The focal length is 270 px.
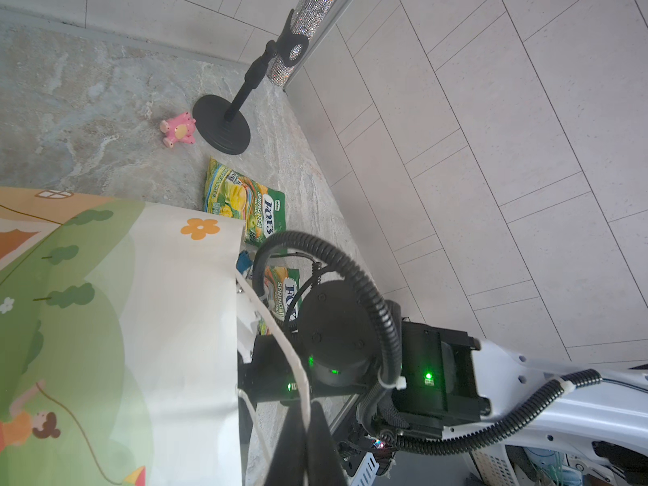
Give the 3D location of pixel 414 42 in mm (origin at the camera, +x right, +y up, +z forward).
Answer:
(186, 392, 609)

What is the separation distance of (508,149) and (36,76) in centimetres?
77.3

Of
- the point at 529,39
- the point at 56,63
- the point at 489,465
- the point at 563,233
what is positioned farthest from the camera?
the point at 489,465

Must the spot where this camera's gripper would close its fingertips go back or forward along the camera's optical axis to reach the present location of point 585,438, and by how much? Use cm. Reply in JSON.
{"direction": "forward", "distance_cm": 11.9}

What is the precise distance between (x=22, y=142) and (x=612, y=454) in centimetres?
64.0

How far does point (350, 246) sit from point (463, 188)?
0.279 meters

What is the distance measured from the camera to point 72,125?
1.133 ft

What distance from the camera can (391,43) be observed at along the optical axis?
63.2cm

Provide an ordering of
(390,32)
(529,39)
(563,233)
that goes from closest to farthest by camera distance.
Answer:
(529,39), (563,233), (390,32)

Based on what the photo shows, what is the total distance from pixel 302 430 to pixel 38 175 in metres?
0.422

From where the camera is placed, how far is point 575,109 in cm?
51.2

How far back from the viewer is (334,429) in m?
0.473

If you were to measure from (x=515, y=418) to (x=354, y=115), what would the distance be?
0.671 metres

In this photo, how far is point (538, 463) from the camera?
71.8cm

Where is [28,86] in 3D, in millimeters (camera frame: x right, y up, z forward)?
(-376, 187, 325)

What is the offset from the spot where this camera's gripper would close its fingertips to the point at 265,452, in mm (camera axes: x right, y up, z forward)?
(-76, -227, 278)

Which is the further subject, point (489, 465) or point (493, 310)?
point (489, 465)

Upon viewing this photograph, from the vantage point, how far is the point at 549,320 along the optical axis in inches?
23.84

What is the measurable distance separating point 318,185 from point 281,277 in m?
0.303

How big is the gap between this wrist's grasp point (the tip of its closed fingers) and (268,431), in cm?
37.3

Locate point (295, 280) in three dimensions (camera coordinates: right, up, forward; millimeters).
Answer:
(-56, -67, 498)

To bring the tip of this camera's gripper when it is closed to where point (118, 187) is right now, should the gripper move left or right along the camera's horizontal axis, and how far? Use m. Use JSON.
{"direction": "left", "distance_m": 0.278}

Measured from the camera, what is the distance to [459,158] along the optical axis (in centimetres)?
61.8

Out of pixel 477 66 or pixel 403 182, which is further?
pixel 403 182

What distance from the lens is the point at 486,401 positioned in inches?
7.50

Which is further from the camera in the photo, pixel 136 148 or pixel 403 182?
pixel 403 182

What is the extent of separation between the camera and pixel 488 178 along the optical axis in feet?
1.971
